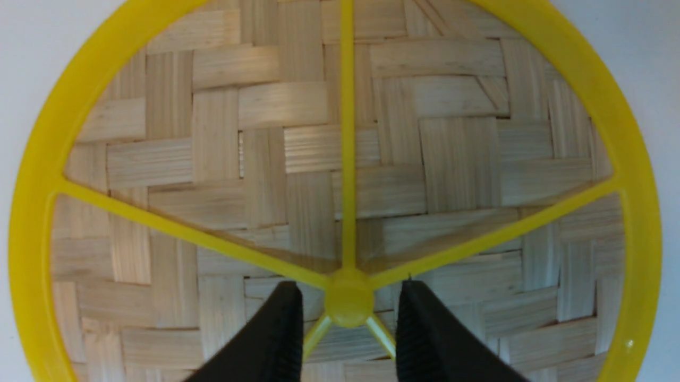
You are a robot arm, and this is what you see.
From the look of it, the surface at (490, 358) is 8.1 centimeters from the camera.
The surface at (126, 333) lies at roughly 15.4 centimeters from the camera.
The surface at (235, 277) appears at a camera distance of 14.6 centimeters.
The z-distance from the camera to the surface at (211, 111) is 14.7 centimeters.
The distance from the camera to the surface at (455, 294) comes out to 14.8 centimeters.
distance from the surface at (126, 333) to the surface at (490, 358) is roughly 12.0 centimeters
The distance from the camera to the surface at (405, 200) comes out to 14.4 centimeters.
